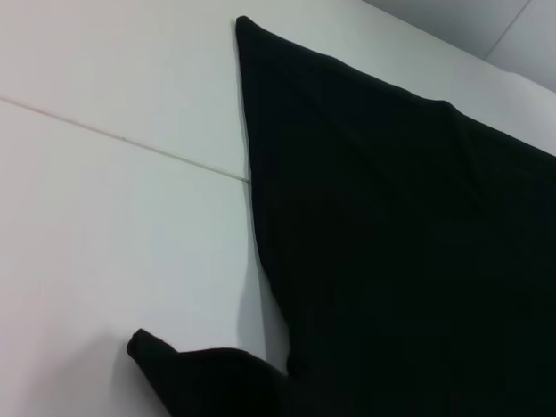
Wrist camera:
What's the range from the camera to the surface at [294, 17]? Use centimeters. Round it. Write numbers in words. sixty-eight centimetres
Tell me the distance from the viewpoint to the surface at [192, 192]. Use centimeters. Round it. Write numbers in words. thirty-five centimetres
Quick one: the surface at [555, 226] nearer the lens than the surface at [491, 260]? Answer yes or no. no
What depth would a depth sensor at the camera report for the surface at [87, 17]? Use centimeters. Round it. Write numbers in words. forty-five centimetres
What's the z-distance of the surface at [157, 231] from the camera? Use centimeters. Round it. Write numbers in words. thirty-one centimetres
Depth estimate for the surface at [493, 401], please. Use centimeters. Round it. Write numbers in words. thirty-three centimetres
